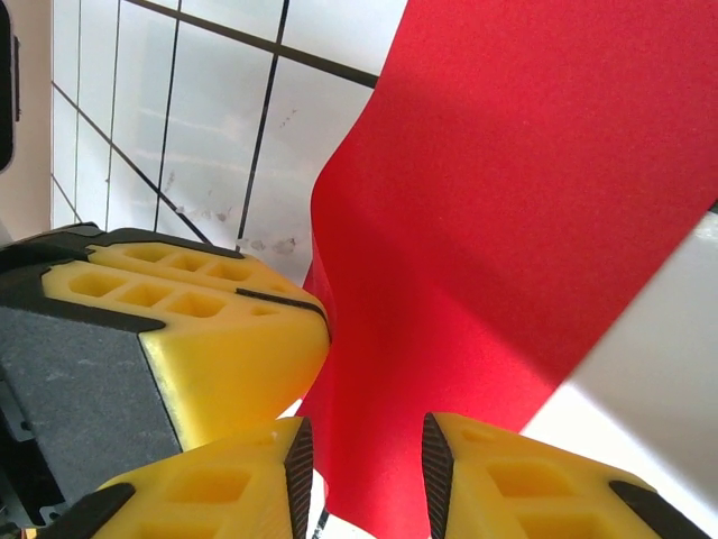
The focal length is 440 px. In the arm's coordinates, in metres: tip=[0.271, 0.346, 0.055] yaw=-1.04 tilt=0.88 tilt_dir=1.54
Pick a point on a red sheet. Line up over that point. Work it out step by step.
Red sheet: at (524, 165)
Where the gripper would land: (477, 392)
Gap right in the picture ≈ 0.015 m
Gap up in the picture ≈ 0.059 m
Picture right, in the arm's axes = (cos(yaw), sin(yaw)) = (cos(-1.04), sin(-1.04)) = (0.506, -0.862)
Picture up, in the arm's axes = (-sin(yaw), cos(yaw)) = (0.862, 0.506)
Move = gap right × picture right + gap up × picture up = 0.015 × (0.506, -0.862) + 0.059 × (0.862, 0.506) = (0.058, 0.017) m
New position = tip + move = (0.271, 0.346) + (0.058, 0.017) = (0.329, 0.363) m
Length of the move = √(0.058² + 0.017²) = 0.060 m
Lined up before the move (within 0.02 m)? 0.060 ≥ 0.02, so no
